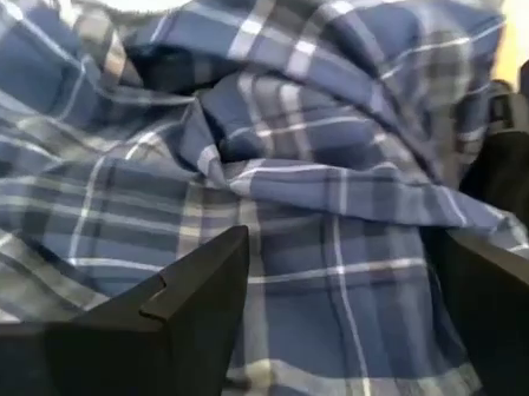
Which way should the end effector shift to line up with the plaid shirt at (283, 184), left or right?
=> left
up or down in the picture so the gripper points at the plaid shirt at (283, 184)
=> up
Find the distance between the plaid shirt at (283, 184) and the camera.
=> about 0.110 m
